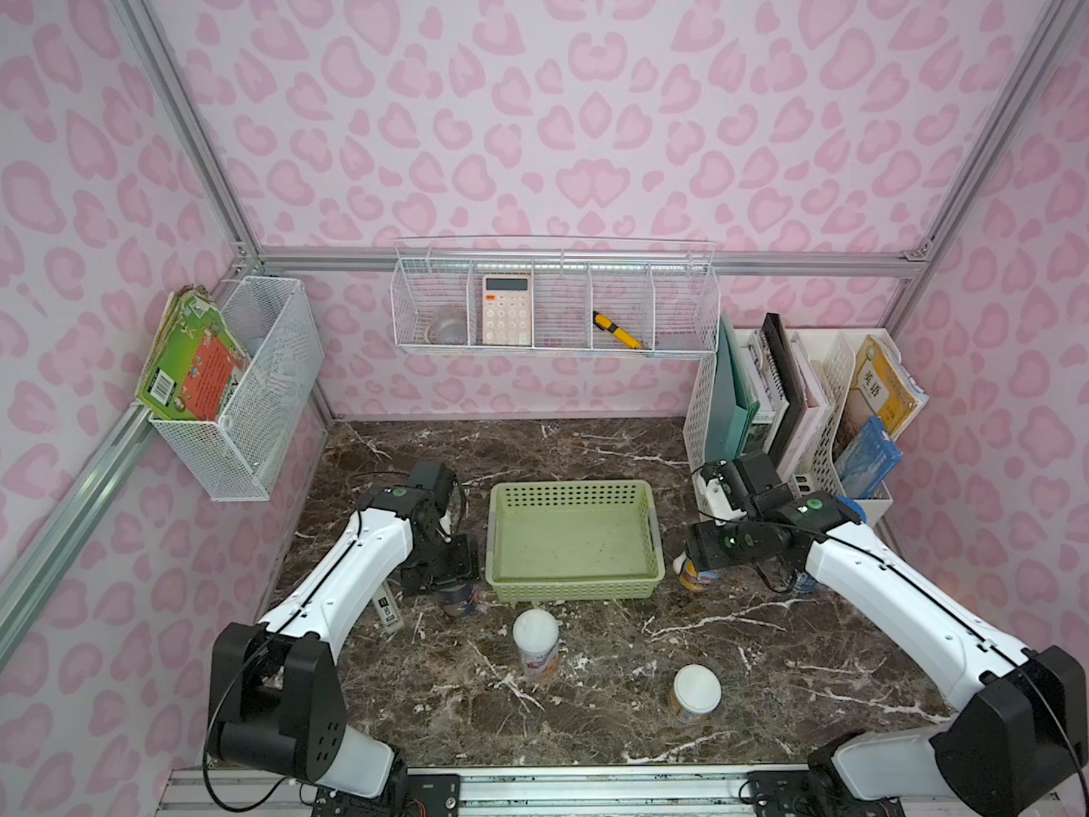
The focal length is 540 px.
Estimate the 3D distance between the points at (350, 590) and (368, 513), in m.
0.111
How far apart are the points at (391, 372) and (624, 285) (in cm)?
53.3
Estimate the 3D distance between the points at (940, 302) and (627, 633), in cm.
81.3
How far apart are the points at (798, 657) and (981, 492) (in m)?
0.406
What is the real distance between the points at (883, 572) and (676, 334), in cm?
63.6
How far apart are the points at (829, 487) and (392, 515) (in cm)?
82.9
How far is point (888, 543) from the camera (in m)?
1.039
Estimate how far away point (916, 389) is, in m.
0.905
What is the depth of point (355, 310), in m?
1.068
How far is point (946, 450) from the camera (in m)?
0.961
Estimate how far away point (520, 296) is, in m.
0.968
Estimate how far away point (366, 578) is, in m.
0.530
